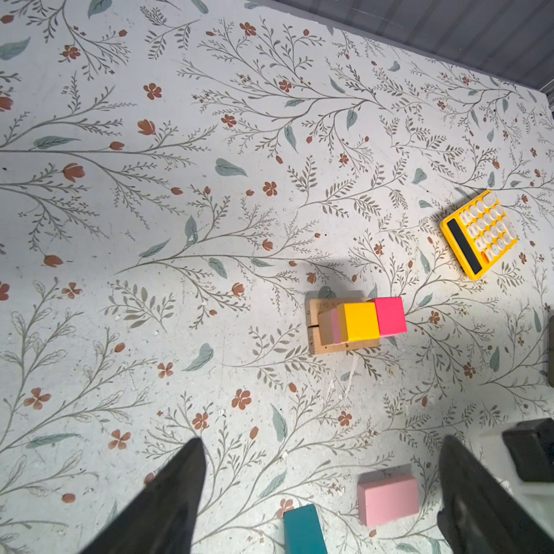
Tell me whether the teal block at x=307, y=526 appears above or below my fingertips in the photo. below
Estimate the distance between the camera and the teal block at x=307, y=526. about 26.7 centimetres
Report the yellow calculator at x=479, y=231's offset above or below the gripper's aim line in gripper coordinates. down 5.4 centimetres
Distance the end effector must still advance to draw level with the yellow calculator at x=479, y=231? about 35.1 centimetres
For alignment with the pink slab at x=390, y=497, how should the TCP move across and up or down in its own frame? right 6.8 centimetres; down 22.1 centimetres
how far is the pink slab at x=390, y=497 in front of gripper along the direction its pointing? about 11.5 centimetres
